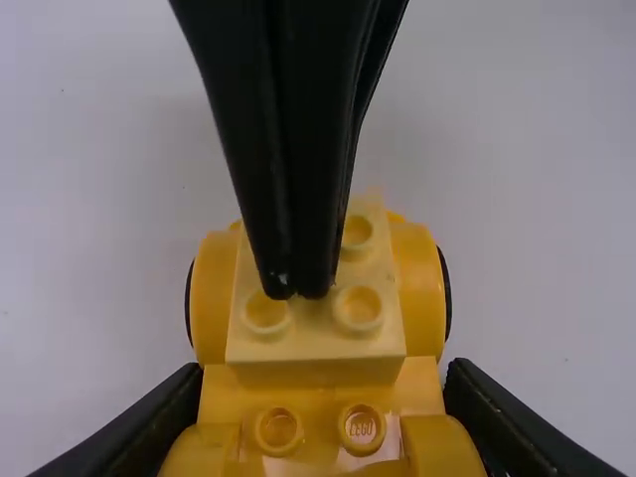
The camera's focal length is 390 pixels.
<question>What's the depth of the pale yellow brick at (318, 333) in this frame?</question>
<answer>72 mm</answer>
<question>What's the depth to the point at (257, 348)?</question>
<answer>71 mm</answer>
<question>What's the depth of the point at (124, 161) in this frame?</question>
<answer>148 mm</answer>
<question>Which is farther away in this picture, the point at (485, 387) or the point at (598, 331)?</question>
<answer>the point at (598, 331)</answer>
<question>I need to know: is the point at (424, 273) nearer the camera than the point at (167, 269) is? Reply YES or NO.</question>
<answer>YES</answer>
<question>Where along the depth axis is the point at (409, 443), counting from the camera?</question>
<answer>68 mm</answer>
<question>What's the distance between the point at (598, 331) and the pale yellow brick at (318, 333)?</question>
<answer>87 mm</answer>
